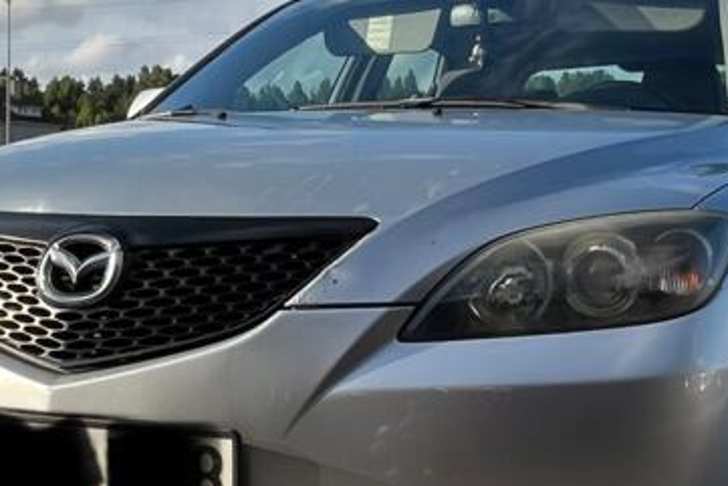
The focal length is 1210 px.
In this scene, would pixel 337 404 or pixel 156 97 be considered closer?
pixel 337 404

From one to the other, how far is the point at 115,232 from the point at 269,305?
0.31 m

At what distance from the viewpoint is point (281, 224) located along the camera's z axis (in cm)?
201

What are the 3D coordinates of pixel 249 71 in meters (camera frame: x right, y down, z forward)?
(-0.34, -0.51, 3.59)

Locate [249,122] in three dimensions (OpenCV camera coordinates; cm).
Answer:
(-27, -29, 284)

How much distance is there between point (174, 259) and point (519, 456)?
0.65m

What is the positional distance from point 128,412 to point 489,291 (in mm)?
613

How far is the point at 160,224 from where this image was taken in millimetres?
2046

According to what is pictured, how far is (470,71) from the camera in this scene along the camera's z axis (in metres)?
3.28

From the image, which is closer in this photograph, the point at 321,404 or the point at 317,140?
the point at 321,404

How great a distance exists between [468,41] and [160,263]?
168 cm

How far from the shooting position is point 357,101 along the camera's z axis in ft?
10.8

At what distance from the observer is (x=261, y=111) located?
10.4 ft

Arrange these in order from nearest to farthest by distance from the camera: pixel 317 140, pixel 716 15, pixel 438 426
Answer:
pixel 438 426, pixel 317 140, pixel 716 15

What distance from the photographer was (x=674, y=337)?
1.91 m

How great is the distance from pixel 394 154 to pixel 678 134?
654 millimetres

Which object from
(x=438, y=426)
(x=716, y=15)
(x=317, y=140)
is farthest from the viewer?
(x=716, y=15)

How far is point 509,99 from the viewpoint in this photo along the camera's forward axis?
120 inches

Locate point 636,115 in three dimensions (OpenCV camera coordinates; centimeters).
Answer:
(62, -29, 277)

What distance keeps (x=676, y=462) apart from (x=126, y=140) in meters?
1.33

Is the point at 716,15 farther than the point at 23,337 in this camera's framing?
Yes

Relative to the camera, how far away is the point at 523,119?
8.78ft

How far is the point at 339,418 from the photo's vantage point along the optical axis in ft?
6.16
